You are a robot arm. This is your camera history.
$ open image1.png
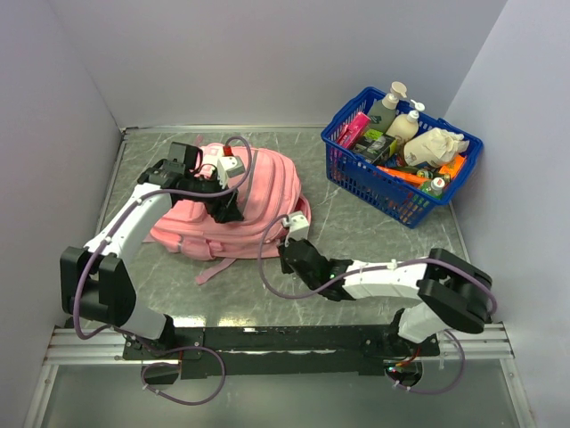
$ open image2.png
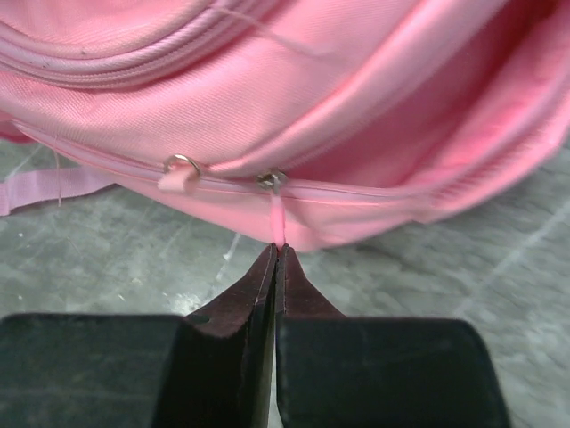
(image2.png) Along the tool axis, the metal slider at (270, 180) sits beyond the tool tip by 0.016 m.
